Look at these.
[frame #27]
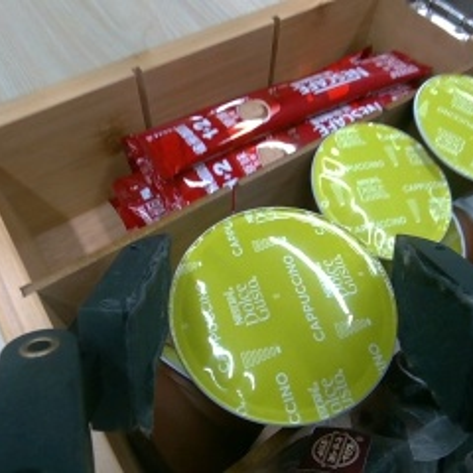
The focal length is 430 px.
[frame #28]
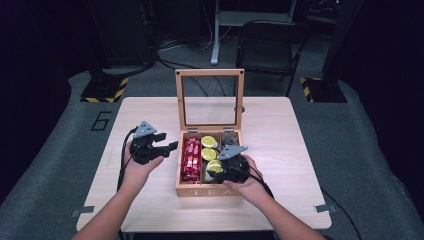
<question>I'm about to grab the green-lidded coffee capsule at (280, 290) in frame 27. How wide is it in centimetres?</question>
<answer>4.4</answer>
